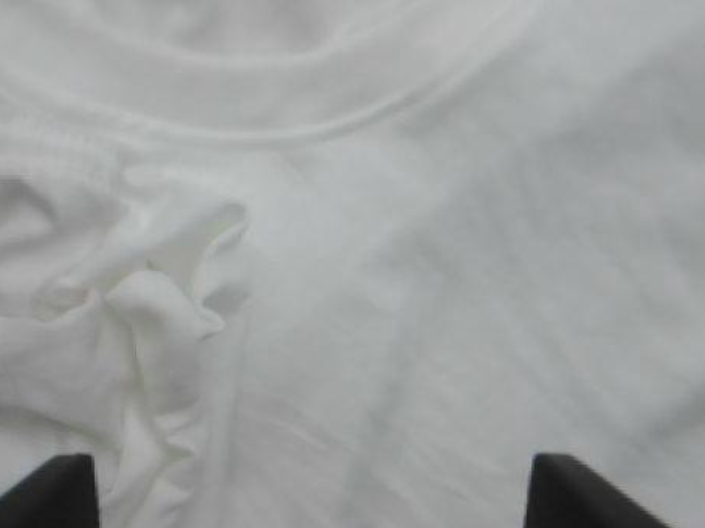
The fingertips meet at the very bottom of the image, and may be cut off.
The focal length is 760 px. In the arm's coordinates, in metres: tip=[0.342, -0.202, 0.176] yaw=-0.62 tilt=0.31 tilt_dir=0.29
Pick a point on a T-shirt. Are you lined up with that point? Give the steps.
T-shirt: at (488, 284)
Going straight down, the gripper lands at: (251, 383)
Error right in the image ≈ 0.070 m
Error up in the image ≈ 0.024 m
Image right, in the arm's axes = (cos(yaw), sin(yaw)) = (cos(-0.62), sin(-0.62)) = (0.814, -0.581)
Image up, in the arm's axes = (-sin(yaw), cos(yaw)) = (0.581, 0.814)
Move = error right * image right + error up * image up = 0.070 * (0.814, -0.581) + 0.024 * (0.581, 0.814) = (0.071, -0.021) m
Goal = tip + move = (0.342, -0.202) + (0.071, -0.021) = (0.413, -0.223) m
Distance to move = sqrt(0.071^2 + (-0.021)^2) = 0.074 m
Lined up (within 0.02 m)? 0.074 >= 0.02, so no
